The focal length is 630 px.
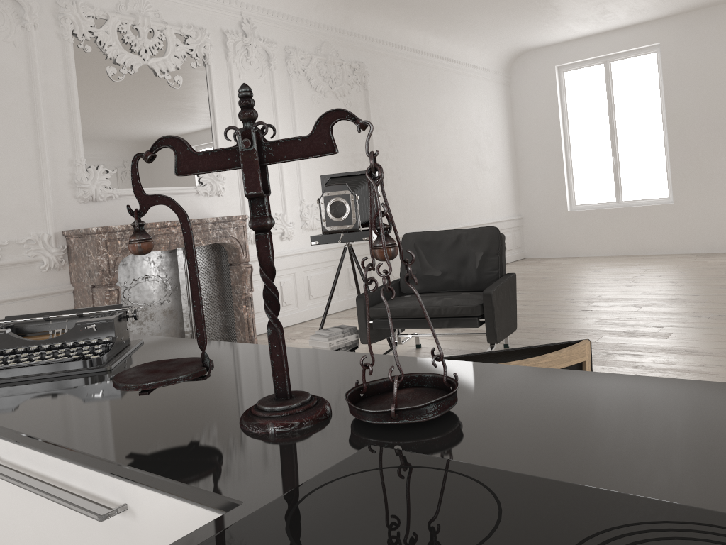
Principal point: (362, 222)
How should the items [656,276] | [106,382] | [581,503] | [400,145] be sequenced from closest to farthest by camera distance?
1. [581,503]
2. [106,382]
3. [656,276]
4. [400,145]

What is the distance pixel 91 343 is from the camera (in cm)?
144

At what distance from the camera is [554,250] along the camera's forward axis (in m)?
11.5

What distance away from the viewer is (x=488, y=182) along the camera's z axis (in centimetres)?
1084

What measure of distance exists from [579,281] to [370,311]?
4.71 meters

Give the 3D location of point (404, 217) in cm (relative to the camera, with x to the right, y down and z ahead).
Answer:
(58, -7, 874)

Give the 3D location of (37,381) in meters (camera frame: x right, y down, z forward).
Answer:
(-0.67, 0.33, 1.29)

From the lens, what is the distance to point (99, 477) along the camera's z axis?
813 millimetres

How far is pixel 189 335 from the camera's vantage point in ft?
19.4

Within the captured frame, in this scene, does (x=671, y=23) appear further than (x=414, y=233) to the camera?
Yes

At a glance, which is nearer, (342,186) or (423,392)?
(423,392)

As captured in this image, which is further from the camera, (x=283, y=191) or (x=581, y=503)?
(x=283, y=191)

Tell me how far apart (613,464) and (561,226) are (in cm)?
1125

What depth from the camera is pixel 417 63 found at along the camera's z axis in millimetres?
9267

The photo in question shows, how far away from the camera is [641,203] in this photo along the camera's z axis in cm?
1066

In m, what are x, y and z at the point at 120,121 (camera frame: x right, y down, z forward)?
(-2.09, -0.87, 5.40)

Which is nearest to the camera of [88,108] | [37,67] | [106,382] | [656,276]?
[106,382]

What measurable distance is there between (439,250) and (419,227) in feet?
13.4

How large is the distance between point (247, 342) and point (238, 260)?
2.48 feet

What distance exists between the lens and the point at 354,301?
25.3 ft

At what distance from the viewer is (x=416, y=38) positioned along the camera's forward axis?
30.0 feet

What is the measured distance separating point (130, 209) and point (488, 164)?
33.8ft

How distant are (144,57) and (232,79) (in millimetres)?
996
